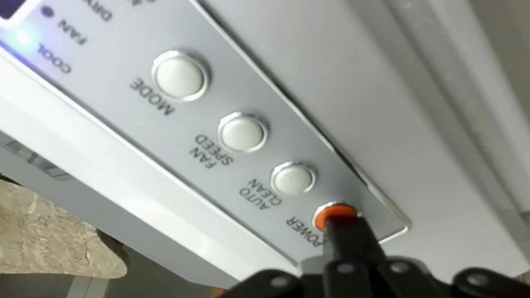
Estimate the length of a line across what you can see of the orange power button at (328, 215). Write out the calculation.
Physical size ≈ 1.5 cm
Opposite edges: (314, 222), (352, 206)
Size in pixels = √((352 - 314)² + (222 - 206)²) = 41 px
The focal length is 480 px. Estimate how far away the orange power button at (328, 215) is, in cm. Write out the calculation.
Distance from the camera = focal length × physical size / size in pixels = 480 × 1.5 / 41 = 17.6 cm
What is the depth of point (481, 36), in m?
0.132
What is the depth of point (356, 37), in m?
0.123
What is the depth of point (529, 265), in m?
0.203
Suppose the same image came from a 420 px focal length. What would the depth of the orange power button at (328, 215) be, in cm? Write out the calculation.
Distance from the camera = focal length × physical size / size in pixels = 420 × 1.5 / 41 = 15.4 cm
